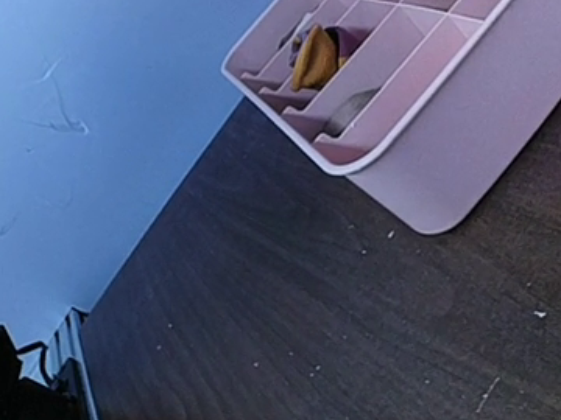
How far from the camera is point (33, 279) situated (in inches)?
25.94

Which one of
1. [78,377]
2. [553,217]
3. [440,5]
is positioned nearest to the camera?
[553,217]

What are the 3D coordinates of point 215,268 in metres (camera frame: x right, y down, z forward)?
(-0.057, 0.052, 0.467)

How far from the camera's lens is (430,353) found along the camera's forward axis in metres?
0.258

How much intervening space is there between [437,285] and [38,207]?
0.537 m

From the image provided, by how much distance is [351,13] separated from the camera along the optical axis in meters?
0.396

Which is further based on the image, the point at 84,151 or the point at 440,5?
the point at 84,151

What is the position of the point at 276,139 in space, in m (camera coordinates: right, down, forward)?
(-0.004, -0.070, 0.520)

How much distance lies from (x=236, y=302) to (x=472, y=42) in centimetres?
26.9

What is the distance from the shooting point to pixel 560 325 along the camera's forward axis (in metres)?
0.212

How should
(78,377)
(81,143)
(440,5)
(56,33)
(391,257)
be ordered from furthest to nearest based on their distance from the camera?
(81,143), (56,33), (78,377), (440,5), (391,257)

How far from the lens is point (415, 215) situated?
27.7 centimetres

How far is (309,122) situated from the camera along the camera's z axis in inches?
13.60

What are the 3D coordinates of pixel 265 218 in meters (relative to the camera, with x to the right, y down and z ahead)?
(-0.013, 0.007, 0.453)

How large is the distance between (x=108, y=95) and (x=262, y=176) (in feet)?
0.886

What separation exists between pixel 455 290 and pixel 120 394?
0.339 meters

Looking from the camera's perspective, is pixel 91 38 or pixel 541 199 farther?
pixel 91 38

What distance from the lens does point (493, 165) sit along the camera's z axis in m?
0.273

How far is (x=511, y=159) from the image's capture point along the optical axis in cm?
27.8

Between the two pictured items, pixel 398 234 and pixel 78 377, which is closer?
pixel 398 234

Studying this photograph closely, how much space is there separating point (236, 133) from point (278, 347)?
12.56 inches

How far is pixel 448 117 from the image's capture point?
243 mm

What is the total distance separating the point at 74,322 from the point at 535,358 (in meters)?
0.597
